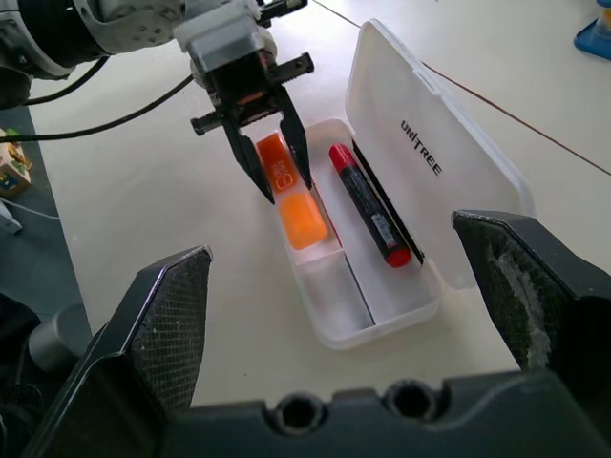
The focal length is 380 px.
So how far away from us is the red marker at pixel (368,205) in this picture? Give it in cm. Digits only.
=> 28.2
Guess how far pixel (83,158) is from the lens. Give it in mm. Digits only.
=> 380
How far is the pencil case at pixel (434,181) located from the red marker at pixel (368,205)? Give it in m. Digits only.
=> 0.060
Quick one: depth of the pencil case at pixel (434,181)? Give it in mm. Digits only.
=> 232
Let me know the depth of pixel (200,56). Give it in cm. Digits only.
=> 21.4
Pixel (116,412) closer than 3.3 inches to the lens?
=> Yep
